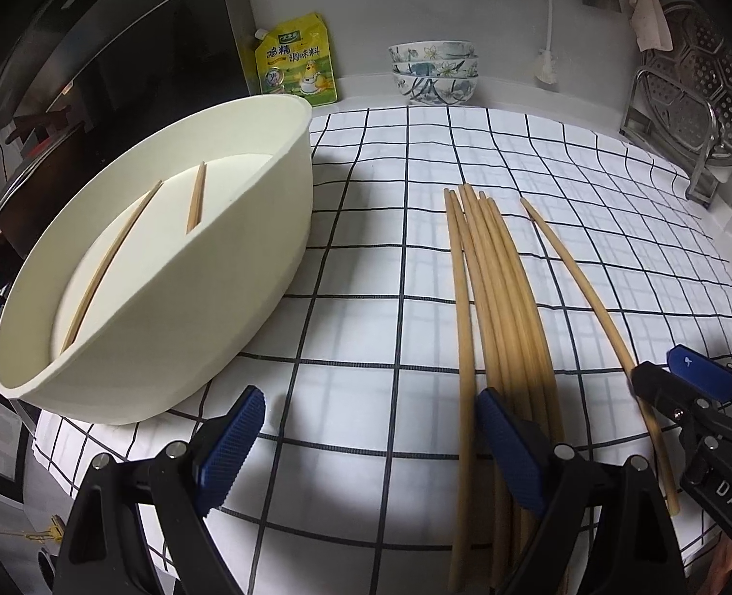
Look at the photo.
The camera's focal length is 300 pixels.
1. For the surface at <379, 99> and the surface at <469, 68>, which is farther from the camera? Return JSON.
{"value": "surface at <379, 99>"}
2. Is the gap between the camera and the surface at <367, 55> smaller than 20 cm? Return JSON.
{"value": false}
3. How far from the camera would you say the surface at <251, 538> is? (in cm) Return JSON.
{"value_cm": 8.5}
